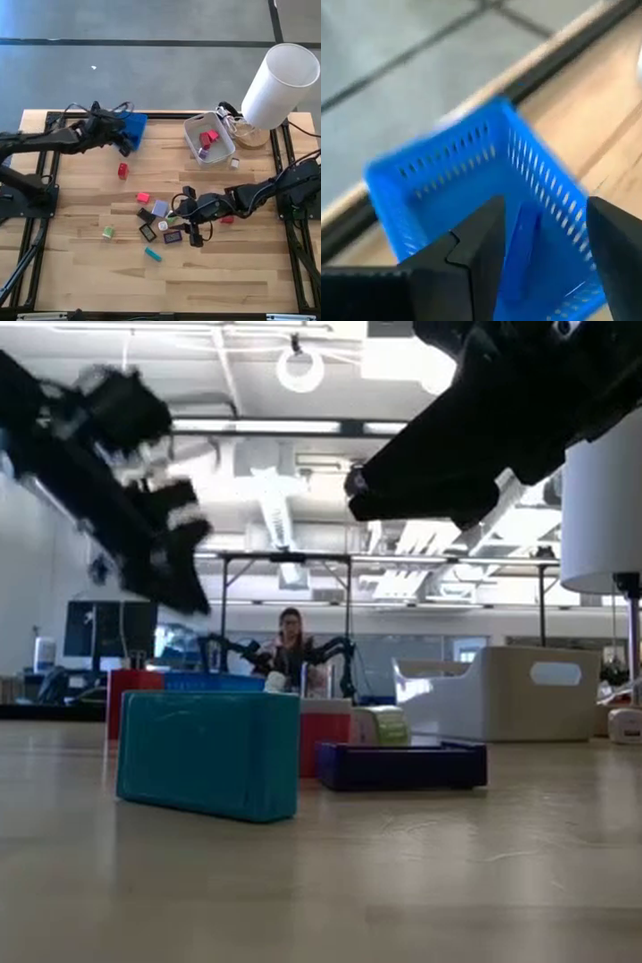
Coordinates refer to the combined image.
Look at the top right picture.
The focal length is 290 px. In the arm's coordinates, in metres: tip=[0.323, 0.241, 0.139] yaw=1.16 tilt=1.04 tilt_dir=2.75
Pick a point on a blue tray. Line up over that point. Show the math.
Blue tray: at (483, 191)
Where the gripper would land: (540, 300)
Error right in the image: about -0.047 m
Error up in the image: about 0.091 m
Image right, in the arm's axes = (cos(yaw), sin(yaw)) = (cos(1.16), sin(1.16)) = (0.399, 0.917)
Image up, in the arm's axes = (-sin(yaw), cos(yaw)) = (-0.917, 0.399)
Move = error right * image right + error up * image up = -0.047 * (0.399, 0.917) + 0.091 * (-0.917, 0.399) = (-0.102, -0.007) m
Goal = tip + move = (0.323, 0.241) + (-0.102, -0.007) = (0.221, 0.234) m
Distance to move = sqrt((-0.102)^2 + (-0.007)^2) = 0.102 m
Lined up before the move (within 0.02 m)? 0.102 >= 0.02, so no
